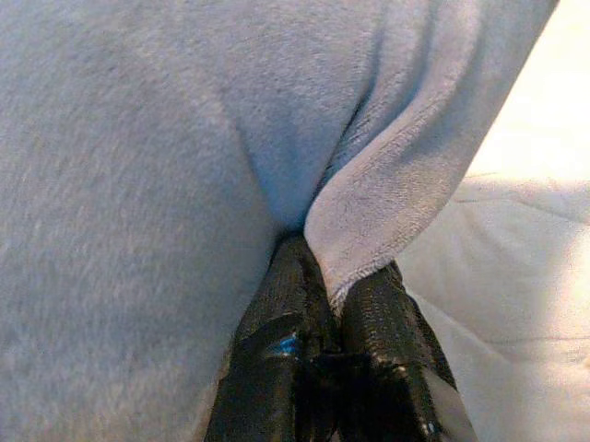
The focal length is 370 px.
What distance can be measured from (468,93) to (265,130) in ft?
0.151

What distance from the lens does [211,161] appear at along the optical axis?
0.070 meters

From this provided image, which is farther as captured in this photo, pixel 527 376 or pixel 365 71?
pixel 527 376

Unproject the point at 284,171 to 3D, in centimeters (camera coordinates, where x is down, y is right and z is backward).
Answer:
(-1.0, -0.2, -8.0)

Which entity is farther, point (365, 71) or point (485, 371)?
point (485, 371)

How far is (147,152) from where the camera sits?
0.064m

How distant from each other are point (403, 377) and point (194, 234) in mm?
43

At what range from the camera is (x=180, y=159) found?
0.218ft

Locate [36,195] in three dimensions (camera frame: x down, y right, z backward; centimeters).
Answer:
(-0.3, -4.2, -6.0)

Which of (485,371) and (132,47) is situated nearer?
(132,47)

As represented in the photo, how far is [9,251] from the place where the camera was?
5.9 centimetres

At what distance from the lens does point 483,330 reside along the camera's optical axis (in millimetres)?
257

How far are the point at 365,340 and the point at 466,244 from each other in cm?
27.5

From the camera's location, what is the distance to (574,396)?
0.723 feet

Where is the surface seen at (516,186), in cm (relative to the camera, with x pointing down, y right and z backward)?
(-2.7, 19.2, -32.4)

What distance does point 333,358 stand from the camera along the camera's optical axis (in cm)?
6.1

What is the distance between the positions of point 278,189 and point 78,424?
2.18 inches

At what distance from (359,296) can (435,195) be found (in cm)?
2.9

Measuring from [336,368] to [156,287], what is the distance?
0.112 ft

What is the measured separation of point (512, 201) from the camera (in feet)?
1.035

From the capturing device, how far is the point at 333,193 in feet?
0.261
